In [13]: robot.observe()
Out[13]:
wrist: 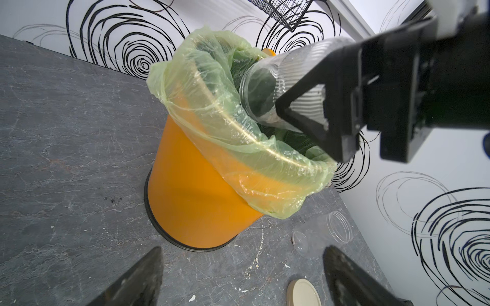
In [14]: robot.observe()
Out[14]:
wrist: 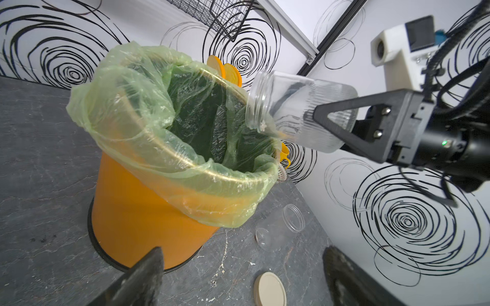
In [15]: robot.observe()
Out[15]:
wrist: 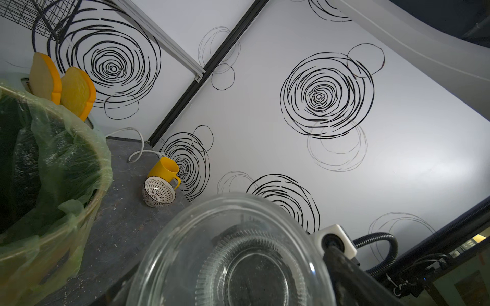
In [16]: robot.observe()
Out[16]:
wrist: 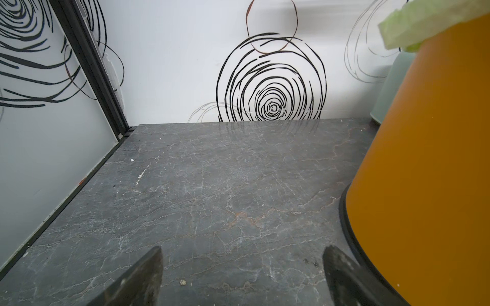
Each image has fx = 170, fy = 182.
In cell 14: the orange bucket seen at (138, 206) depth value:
0.201m
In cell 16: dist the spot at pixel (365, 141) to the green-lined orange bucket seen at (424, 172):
0.299m
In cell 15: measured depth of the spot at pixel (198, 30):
0.643m
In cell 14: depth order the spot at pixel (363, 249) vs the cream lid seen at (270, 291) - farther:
the spot at pixel (363, 249)
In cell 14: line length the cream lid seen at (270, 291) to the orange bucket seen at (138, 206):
0.348m
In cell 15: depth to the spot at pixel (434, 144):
0.541m
